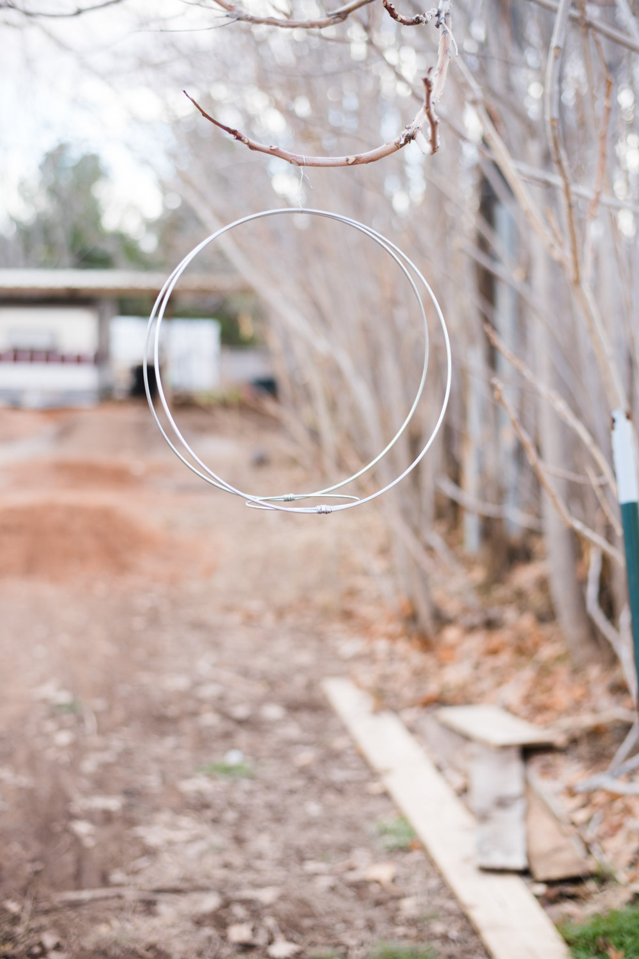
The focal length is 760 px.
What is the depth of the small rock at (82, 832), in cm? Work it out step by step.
Edges: (73, 819), (94, 845)
Real size ~ 14.3 cm
Size in pixels = sqrt((94 - 73)**2 + (845 - 819)**2) = 33 px
Depth = focal length * real size / size in pixels = 760 * 14.3 / 33 = 329.3 cm
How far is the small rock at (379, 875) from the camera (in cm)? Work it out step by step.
Edges: (362, 875), (396, 875)
Real size ~ 13.2 cm
Size in pixels = 396 - 362 = 34 px
Depth = focal length * real size / size in pixels = 760 * 13.2 / 34 = 295.1 cm
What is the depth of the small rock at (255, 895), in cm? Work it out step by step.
Edges: (233, 899), (282, 893)
Real size ~ 18.2 cm
Size in pixels = sqrt((282 - 233)**2 + (899 - 893)**2) = 49 px
Depth = focal length * real size / size in pixels = 760 * 18.2 / 49 = 282.3 cm
